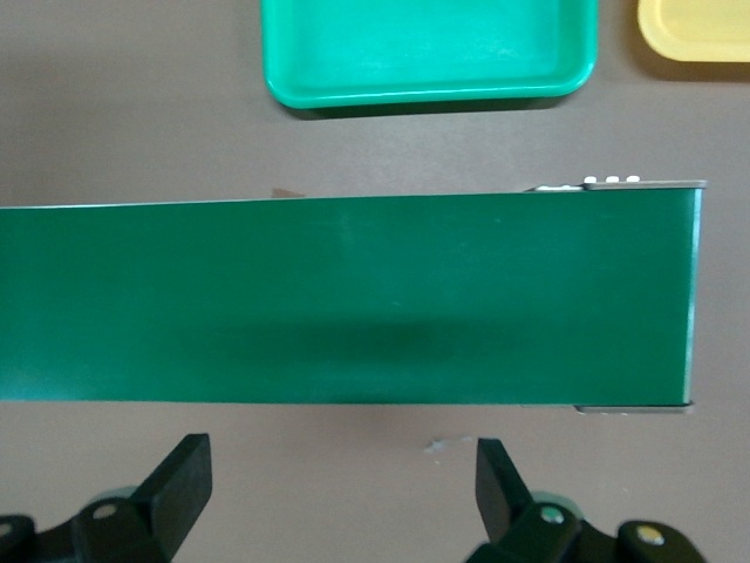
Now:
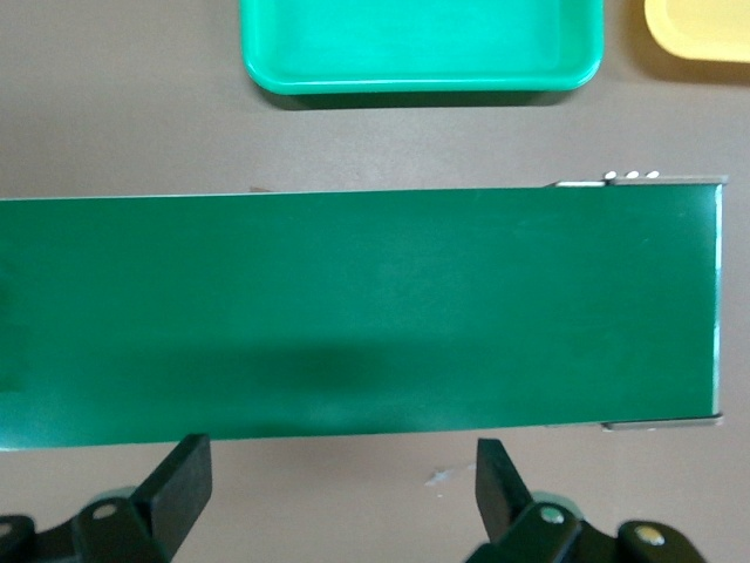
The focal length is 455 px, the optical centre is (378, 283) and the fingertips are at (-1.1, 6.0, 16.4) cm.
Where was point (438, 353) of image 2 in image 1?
[430, 337]
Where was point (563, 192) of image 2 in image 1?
[541, 197]
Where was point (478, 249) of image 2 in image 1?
[464, 247]
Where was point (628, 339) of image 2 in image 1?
[602, 331]
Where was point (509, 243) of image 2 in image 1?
[491, 242]
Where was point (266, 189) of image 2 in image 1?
[287, 190]
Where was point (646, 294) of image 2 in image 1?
[620, 291]
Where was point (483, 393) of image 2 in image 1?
[467, 373]
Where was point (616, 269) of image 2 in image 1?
[592, 267]
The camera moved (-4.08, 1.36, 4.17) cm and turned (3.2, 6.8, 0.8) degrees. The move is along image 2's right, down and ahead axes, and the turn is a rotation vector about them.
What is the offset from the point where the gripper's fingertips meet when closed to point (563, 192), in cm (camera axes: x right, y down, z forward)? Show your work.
Match in image 1: (541, 197)
Lens distortion: small
Without the rotation = (541, 197) rotated by (-3.2, -6.8, -0.8) degrees = (480, 224)
Disparity in x = 480 − 563 = -83 px
Pixels from centre = 480 − 378 = 102 px
Depth = (focal length × move right − pixels from centre × move ahead) ÷ disparity = (455 × (-4.08) − 102 × 4.17) ÷ (-83) = (-1856.4 − 425.34) ÷ (-83) = -2281.74 ÷ (-83) = 27.5 cm
Right of the camera = (x − centre x) × depth ÷ focal length = (563 − 378) × 27.5 ÷ 455 = 11.2 cm
Down from the camera = (y − centre y) × depth ÷ focal length = (192 − 283) × 27.5 ÷ 455 = -5.5 cm
Offset = (right, down, depth) − fingertips = (11.2, -5.5, 27.5) − (-1.1, 6.0, 16.4) = (12.3, -11.5, 11.1) cm
Between the fingers? no
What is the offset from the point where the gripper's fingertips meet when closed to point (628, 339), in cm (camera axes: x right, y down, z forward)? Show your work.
Match in image 1: (602, 331)
Lens distortion: small
Without the rotation = (602, 331) rotated by (-3.2, -6.8, -0.8) degrees = (540, 351)
Disparity in x = 540 − 628 = -88 px
Pixels from centre = 540 − 378 = 162 px
Depth = (focal length × move right − pixels from centre × move ahead) ÷ disparity = (455 × (-4.08) − 162 × 4.17) ÷ (-88) = (-1856.4 − 675.54) ÷ (-88) = -2531.94 ÷ (-88) = 28.8 cm
Right of the camera ≈ 16.0 cm
Down from the camera ≈ 3.6 cm
Offset = (right, down, depth) − fingertips = (16.0, 3.6, 28.8) − (-1.1, 6.0, 16.4) = (17.1, -2.4, 12.4) cm
Between the fingers? no
